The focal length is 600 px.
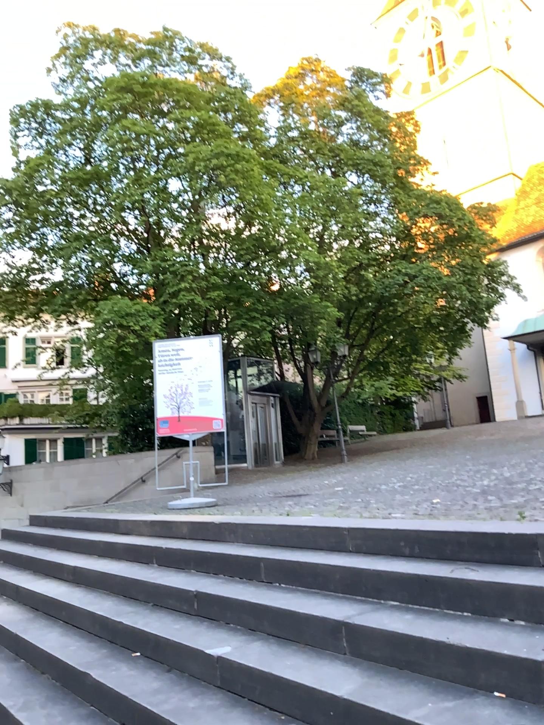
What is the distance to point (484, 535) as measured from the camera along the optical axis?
2.80m

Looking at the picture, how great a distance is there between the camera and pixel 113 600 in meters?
4.16

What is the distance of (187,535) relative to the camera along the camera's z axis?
190 inches

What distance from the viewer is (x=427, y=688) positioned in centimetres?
214

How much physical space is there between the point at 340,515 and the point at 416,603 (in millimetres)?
1253

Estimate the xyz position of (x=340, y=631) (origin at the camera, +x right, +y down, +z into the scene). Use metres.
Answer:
(0.30, 1.21, 2.62)

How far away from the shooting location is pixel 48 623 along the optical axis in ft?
14.0

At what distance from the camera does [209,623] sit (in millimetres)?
3324

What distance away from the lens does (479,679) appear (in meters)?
2.11

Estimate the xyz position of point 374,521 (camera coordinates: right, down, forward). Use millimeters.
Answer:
(596, 961, 3473)

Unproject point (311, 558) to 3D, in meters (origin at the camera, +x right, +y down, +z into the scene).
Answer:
(0.23, 1.14, 3.36)

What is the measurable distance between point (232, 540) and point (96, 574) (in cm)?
121

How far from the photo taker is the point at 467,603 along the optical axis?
2531 millimetres

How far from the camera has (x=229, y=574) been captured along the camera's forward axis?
392 cm
